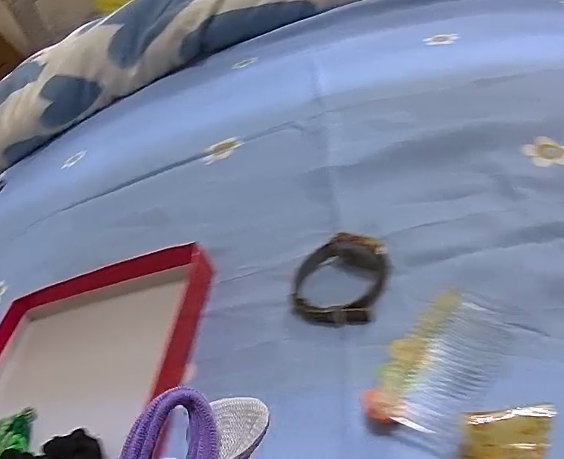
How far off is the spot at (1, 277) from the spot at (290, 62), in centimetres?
Around 49.9 cm, point to point.
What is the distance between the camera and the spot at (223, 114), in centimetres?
It's 58.1 cm away.
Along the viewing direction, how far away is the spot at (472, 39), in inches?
21.0 in, roughly.
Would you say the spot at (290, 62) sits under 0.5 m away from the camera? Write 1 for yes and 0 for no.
0
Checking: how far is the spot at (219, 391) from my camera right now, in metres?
Somewhere near 0.242 m.
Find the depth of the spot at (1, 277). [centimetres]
Depth: 48.7 cm.
